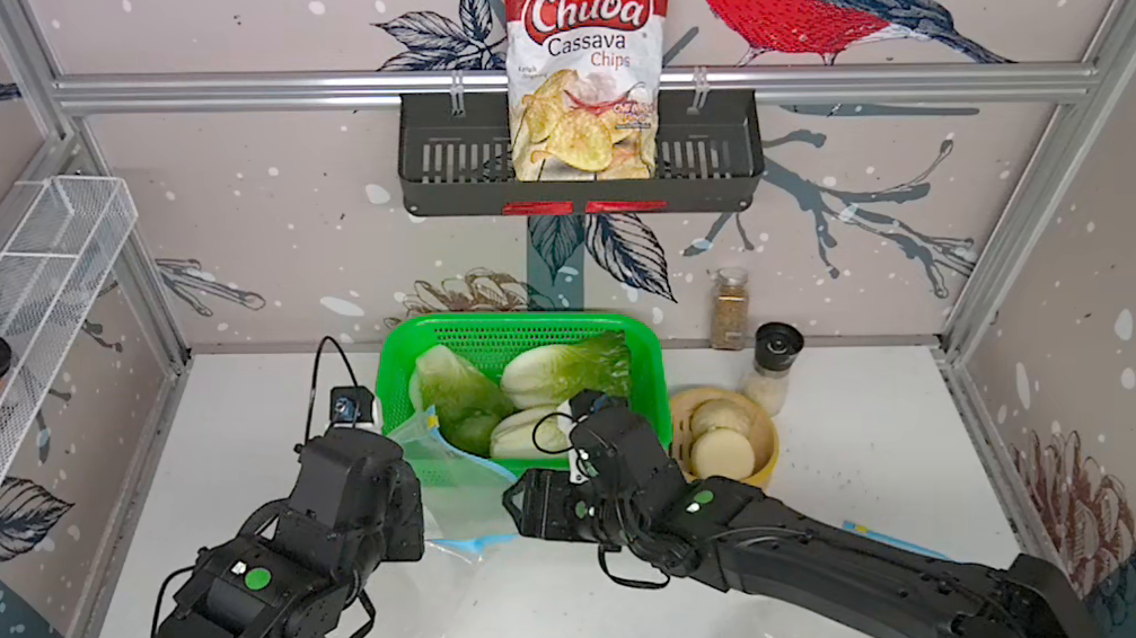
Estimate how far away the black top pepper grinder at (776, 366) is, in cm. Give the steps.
Real size ≈ 12.6 cm
Endpoints: (771, 412), (780, 320)
Apparent size = sqrt((780 - 771)^2 + (412 - 320)^2) = 92 px
Focal length ≈ 820 px
Distance from the camera = focal length * real size / apparent size = 820 * 12.6 / 92 = 112.3 cm
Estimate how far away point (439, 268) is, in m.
1.197
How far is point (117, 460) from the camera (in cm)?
115.8
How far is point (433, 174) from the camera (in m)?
0.950
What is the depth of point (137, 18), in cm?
91.2
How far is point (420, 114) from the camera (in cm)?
93.8
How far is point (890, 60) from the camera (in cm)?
97.0
